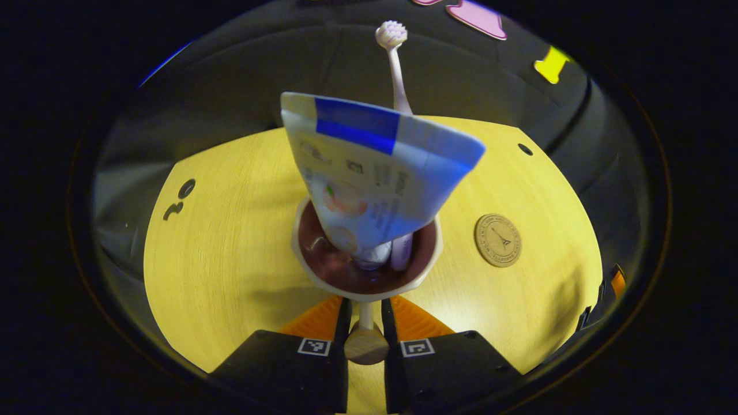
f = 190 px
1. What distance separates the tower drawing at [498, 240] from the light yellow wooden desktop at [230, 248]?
368 mm
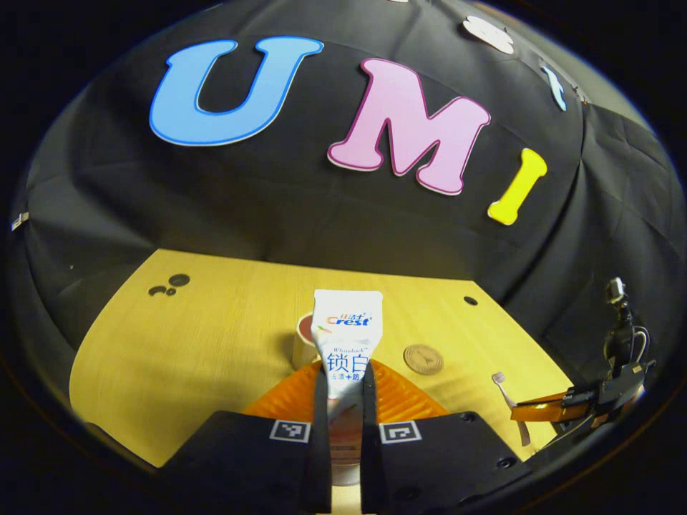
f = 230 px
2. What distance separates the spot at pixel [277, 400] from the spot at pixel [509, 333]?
703 mm
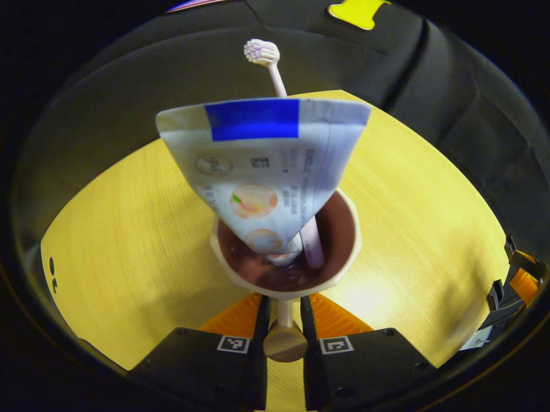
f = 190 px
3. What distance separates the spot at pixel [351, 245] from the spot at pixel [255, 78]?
334 mm
